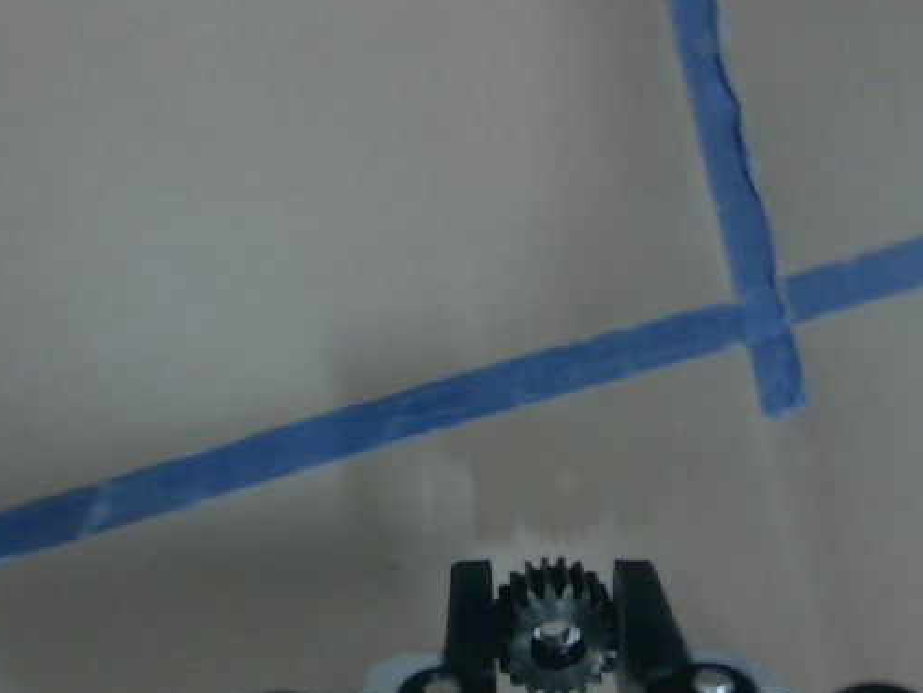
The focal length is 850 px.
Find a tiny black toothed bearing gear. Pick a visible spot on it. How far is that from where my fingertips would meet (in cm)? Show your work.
Where the fingertips would meet: at (552, 614), depth ≈ 16.0 cm
Tiny black toothed bearing gear: at (557, 622), depth ≈ 13.8 cm
Ahead = object depth - fingertip depth = 13.8 - 16.0 = -2.2 cm
Right of the fingertips ≈ -0.1 cm
Down from the fingertips ≈ -0.7 cm
Total distance = sqrt(ahead^2 + right^2 + down^2) = sqrt((-2.2)^2 + (-0.1)^2 + (-0.7)^2) = 2.3 cm
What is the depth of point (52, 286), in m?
0.16
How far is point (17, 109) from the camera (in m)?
0.15
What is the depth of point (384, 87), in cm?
16.0
